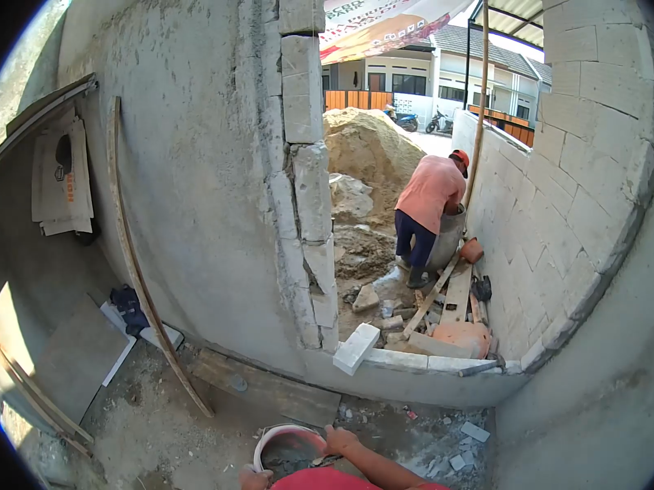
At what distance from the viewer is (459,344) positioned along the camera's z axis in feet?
4.203

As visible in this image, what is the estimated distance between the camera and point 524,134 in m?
3.433

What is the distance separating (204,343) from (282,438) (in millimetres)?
1124

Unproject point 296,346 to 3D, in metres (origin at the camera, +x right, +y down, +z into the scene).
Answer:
(-0.145, 0.468, 1.091)

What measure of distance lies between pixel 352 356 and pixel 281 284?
42.9cm

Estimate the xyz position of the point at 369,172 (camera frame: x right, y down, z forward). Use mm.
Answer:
(569, -997, 3317)

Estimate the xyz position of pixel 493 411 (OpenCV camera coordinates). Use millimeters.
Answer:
(1024, 1051, 1053)

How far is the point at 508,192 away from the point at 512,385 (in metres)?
1.354

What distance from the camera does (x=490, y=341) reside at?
4.223 ft

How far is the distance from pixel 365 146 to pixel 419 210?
2.036 m

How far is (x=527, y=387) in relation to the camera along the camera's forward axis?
761 mm

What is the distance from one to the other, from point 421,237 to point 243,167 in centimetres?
150.6

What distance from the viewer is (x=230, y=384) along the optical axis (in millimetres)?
1325

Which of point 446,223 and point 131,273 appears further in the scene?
point 446,223

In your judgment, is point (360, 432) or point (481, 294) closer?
point (360, 432)

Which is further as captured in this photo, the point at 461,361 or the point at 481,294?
the point at 481,294

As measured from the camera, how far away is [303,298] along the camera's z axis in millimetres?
881

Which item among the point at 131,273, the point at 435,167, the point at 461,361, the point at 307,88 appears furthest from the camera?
the point at 435,167

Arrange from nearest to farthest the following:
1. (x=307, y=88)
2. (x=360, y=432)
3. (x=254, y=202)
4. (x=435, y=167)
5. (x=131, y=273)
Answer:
(x=307, y=88), (x=254, y=202), (x=131, y=273), (x=360, y=432), (x=435, y=167)

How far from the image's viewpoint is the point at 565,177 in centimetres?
76.6

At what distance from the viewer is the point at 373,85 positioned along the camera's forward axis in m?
7.564

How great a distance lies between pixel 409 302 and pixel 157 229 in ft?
6.236

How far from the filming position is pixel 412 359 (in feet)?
3.217
